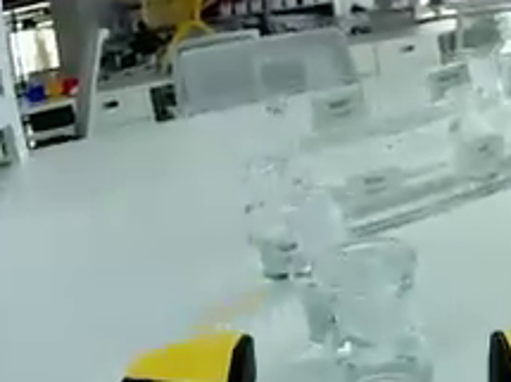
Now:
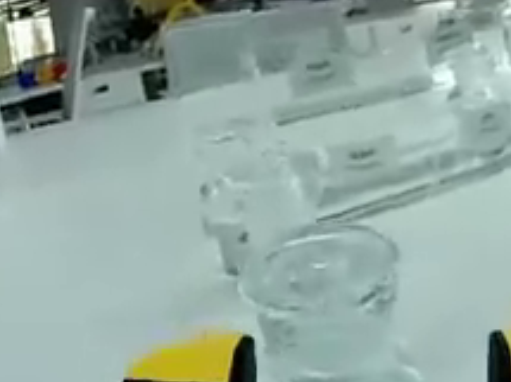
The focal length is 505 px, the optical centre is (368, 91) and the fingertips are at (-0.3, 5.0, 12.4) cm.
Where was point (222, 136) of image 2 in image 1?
[264, 170]
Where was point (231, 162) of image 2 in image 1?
[271, 190]
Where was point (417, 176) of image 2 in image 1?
[419, 198]
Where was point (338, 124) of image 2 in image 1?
[353, 155]
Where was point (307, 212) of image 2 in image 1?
[342, 231]
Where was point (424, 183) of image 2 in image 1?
[425, 204]
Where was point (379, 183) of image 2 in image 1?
[385, 205]
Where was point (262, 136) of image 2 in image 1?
[292, 167]
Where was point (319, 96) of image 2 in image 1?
[338, 130]
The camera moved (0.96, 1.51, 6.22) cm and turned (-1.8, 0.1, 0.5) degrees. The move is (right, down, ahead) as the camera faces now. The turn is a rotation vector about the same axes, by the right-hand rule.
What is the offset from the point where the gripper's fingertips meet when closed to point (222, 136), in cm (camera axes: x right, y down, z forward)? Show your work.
Same point in image 1: (264, 170)
Lens distortion: small
Without the rotation = (264, 170) rotated by (1.8, -0.1, -0.5) degrees = (264, 155)
Parallax in x = 264 - 222 = 42 px
Pixels from centre = 264 - 368 = -104 px
Depth = (focal length * move right - pixels from centre * move ahead) / parallax = (505 * 0.96 - (-104) * 6.22) / 42 = (484.8 - (-646.88)) / 42 = 1131.68 / 42 = 26.9 cm
Right of the camera ≈ -8.0 cm
Down from the camera ≈ 2.5 cm
From the fingertips = (right, down, depth) - fingertips = (-8.0, 2.5, 26.9) - (-0.3, 5.0, 12.4) = (-7.7, -2.5, 14.5) cm
Would the fingertips close on that exact spot? no
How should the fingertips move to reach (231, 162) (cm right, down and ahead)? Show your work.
Same point in image 1: (271, 190)
Lens distortion: small
Without the rotation = (271, 190) rotated by (1.8, -0.1, -0.5) degrees = (271, 174)
Parallax in x = 271 - 231 = 40 px
Pixels from centre = 271 - 368 = -97 px
Depth = (focal length * move right - pixels from centre * move ahead) / parallax = (505 * 0.96 - (-97) * 6.22) / 40 = (484.8 - (-603.34)) / 40 = 1088.14 / 40 = 27.2 cm
Right of the camera ≈ -7.6 cm
Down from the camera ≈ 3.9 cm
From the fingertips = (right, down, depth) - fingertips = (-7.6, 3.9, 27.2) - (-0.3, 5.0, 12.4) = (-7.3, -1.1, 14.8) cm
Would the fingertips close on that exact spot? no
